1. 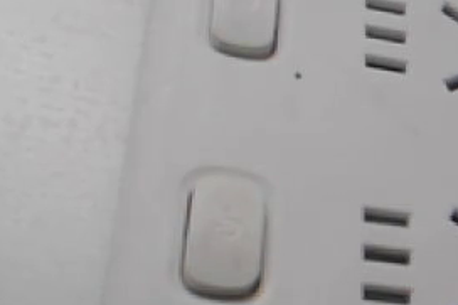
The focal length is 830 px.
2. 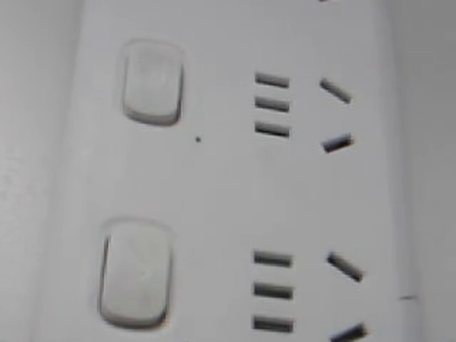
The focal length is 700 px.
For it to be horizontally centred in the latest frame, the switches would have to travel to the right.
